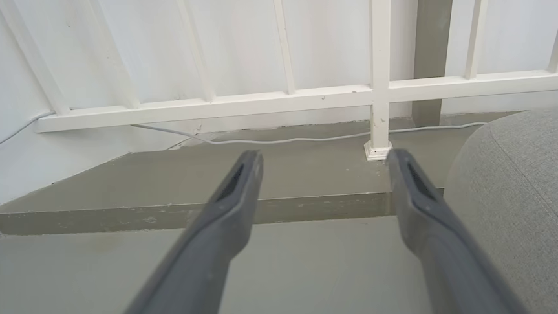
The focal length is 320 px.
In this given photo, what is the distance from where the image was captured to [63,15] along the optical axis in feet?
2.583

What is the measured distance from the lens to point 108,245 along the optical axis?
0.802 meters

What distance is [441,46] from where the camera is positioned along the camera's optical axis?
78.9 centimetres

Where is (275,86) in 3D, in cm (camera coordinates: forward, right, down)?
(96.4, -1.1, -21.5)

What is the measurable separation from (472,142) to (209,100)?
0.566 metres

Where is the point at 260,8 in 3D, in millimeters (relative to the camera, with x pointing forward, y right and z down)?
(844, -50, -404)

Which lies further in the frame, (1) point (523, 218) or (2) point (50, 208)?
(2) point (50, 208)

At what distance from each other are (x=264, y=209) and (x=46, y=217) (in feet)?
1.794

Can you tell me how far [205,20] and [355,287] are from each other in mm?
767

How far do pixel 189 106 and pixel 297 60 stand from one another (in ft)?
1.126

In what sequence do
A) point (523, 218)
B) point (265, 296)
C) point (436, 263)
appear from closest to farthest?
1. point (436, 263)
2. point (523, 218)
3. point (265, 296)

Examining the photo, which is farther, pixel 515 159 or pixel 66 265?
pixel 66 265

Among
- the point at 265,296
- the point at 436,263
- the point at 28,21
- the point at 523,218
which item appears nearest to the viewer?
the point at 436,263

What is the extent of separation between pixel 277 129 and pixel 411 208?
92.6 cm

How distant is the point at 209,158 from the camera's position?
35.80 inches

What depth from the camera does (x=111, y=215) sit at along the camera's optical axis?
2.641ft

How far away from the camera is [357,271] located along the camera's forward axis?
0.615m

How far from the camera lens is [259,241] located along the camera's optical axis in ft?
2.363

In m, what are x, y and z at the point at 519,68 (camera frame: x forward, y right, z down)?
(0.776, 0.652, -0.238)

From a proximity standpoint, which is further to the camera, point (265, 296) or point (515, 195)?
point (265, 296)

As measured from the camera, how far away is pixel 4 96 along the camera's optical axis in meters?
0.785

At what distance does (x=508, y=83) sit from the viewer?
63.2 centimetres
